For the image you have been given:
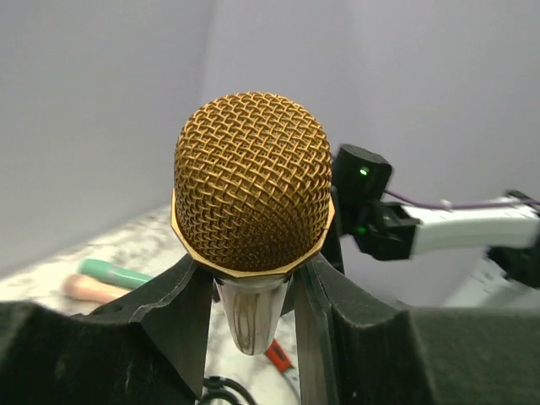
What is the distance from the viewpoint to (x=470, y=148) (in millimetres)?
734

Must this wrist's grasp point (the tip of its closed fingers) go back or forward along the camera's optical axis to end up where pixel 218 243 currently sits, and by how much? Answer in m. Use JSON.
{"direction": "back", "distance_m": 0.066}

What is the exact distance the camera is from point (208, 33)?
88.9 centimetres

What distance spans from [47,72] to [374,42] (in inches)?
26.08

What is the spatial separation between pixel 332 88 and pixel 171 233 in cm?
57.9

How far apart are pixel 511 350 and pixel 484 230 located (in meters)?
0.499

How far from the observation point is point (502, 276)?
1.642 feet

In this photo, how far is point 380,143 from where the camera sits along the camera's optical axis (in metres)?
0.814

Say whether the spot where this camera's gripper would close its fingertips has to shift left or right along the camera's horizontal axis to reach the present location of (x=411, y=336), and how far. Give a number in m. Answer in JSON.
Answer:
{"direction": "right", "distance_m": 0.022}

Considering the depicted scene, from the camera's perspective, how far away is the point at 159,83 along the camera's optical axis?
2.653 ft

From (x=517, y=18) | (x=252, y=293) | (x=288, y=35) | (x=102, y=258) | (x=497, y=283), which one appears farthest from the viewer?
(x=288, y=35)

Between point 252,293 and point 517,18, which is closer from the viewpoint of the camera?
point 252,293

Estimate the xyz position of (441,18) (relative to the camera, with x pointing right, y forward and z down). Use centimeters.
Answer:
(35.3, 68.0, -39.0)

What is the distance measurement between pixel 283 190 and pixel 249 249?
0.018 metres

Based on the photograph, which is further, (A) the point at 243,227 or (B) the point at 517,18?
(B) the point at 517,18

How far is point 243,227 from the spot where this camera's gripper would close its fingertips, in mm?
73

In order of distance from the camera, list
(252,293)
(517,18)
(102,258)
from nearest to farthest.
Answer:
1. (252,293)
2. (517,18)
3. (102,258)

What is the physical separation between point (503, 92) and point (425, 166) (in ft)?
0.692

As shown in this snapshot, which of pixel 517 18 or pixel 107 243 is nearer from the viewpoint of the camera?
pixel 517 18

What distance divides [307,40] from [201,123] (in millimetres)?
829

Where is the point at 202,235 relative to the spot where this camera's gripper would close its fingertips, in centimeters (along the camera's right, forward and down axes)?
(-1.1, -6.5, -1.1)

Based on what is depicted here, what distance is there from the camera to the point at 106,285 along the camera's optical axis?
659mm

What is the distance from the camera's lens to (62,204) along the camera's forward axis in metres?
0.705

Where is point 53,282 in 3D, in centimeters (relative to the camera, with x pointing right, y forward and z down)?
(-45.0, 67.3, 15.6)

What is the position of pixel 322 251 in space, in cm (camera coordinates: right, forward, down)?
(5.0, 32.6, 4.4)

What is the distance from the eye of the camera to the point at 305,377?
10.4 centimetres

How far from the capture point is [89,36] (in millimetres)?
603
